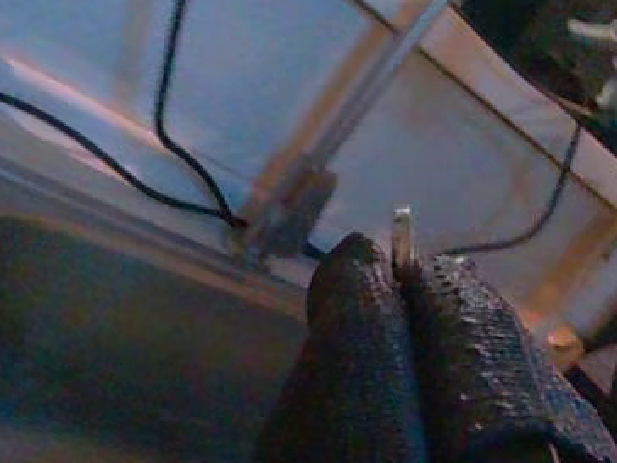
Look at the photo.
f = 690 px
(1) Using depth, how far is point (x=499, y=131) from point (x=560, y=85)? Use cm. Leave out the unit.
Solution: 6.0
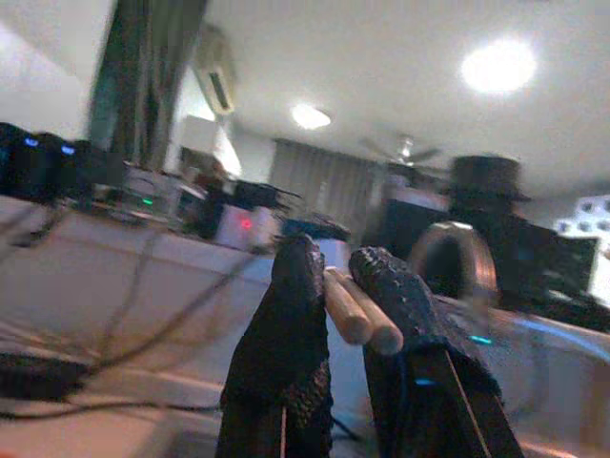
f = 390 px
(2) Using depth, how far is point (x=104, y=349) from point (x=449, y=343)? Use cm. Leave out the unit.
Solution: 57.7
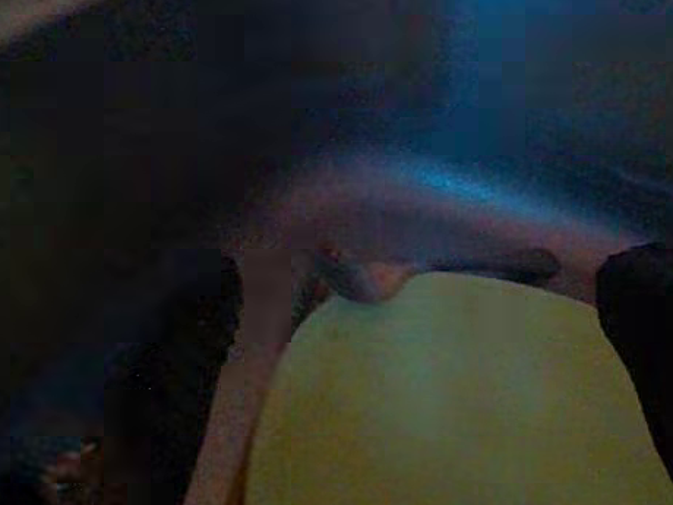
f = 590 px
(3) Using depth, how far is point (x=144, y=466) from point (x=479, y=286)? Use cm. Leave out the unit.
Solution: 24.6
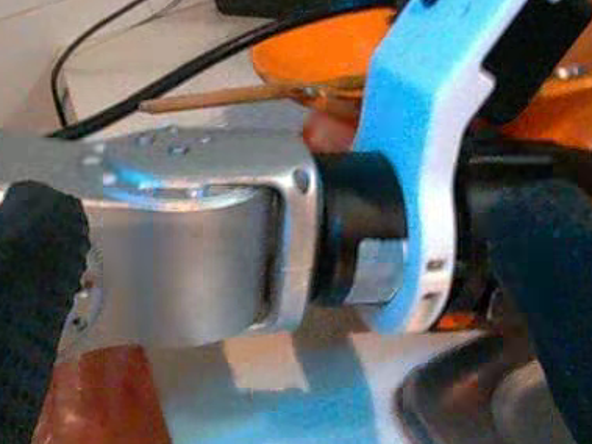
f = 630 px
(4) Using depth, how far is point (x=199, y=219) from point (x=591, y=175)? Use cm. Leave out the unit.
Solution: 12.8
